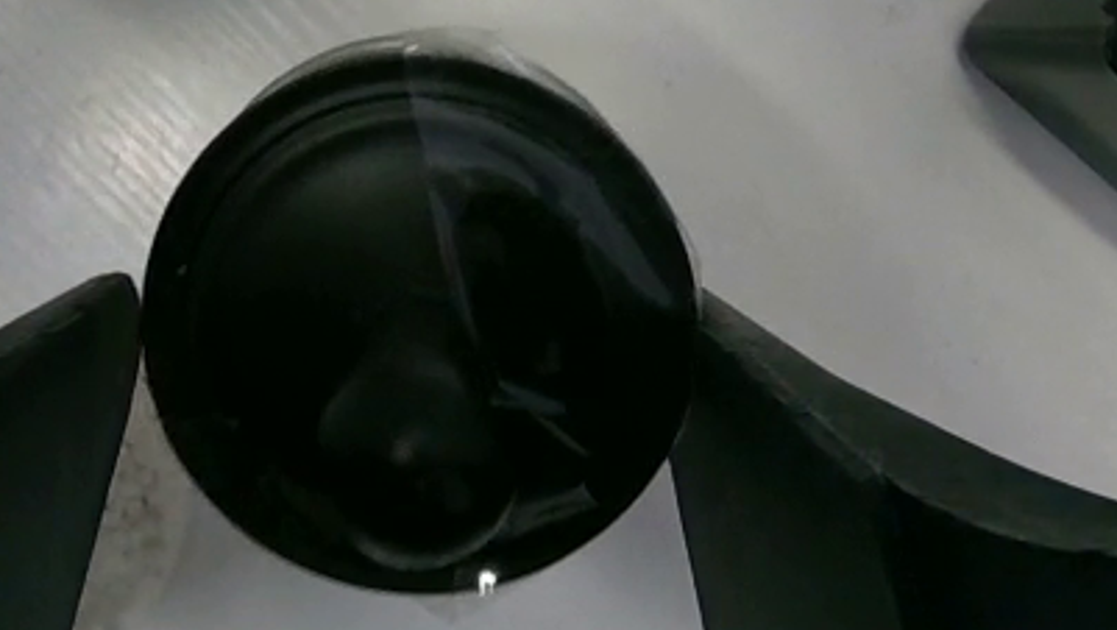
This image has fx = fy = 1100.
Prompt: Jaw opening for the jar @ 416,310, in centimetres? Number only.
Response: 6.1

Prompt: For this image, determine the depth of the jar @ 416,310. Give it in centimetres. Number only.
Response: 11.6

